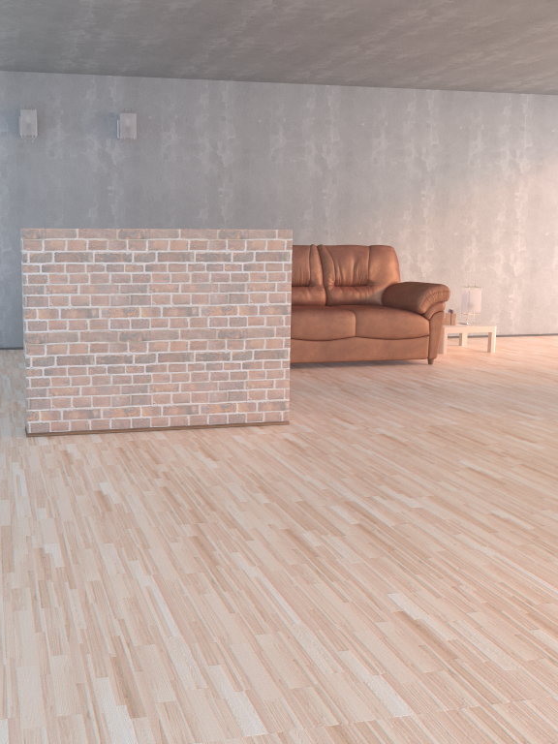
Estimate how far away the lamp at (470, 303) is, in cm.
791.8
